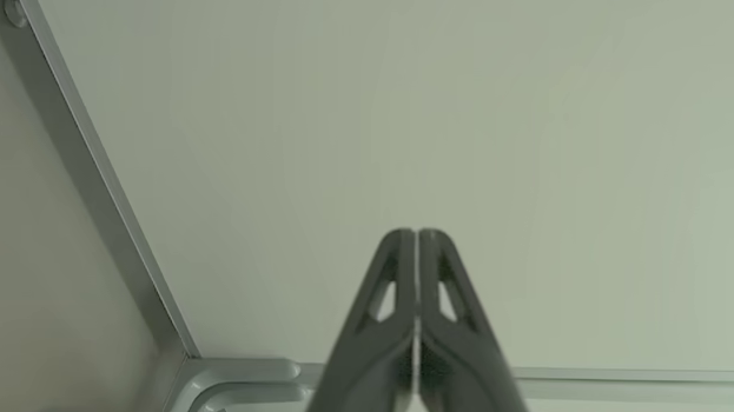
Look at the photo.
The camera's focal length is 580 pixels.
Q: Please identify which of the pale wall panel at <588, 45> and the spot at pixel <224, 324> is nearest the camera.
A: the pale wall panel at <588, 45>
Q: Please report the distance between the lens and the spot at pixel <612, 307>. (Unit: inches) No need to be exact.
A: 29in
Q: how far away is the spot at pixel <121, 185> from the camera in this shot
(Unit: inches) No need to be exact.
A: 28in
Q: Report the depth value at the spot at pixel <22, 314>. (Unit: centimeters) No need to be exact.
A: 66cm
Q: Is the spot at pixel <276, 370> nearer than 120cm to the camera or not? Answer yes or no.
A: yes
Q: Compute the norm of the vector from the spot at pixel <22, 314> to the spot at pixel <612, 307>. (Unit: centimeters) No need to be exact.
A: 72cm
